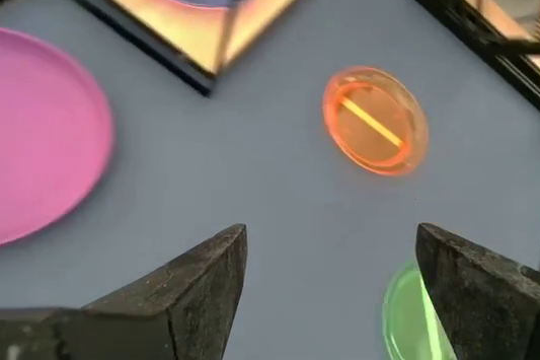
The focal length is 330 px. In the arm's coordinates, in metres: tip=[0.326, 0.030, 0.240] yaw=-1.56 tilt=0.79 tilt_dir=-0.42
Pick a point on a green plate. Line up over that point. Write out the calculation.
Green plate: pixel (416, 341)
Where the gripper would land: (225, 280)
Gap right in the image ≈ 0.224 m
Gap up in the image ≈ -0.063 m
Image right, in the arm's axes = (cos(yaw), sin(yaw)) = (cos(-1.56), sin(-1.56)) = (0.011, -1.000)
Image up, in the arm's axes = (-sin(yaw), cos(yaw)) = (1.000, 0.011)
Move = gap right × image right + gap up × image up = 0.224 × (0.011, -1.000) + (-0.063) × (1.000, 0.011) = (-0.061, -0.225) m
New position = tip + move = (0.326, 0.030) + (-0.061, -0.225) = (0.265, -0.195) m
Length of the move = √((-0.061)² + (-0.225)²) = 0.233 m
Lined up to begin with (within 0.02 m)? 0.233 ≥ 0.02, so no
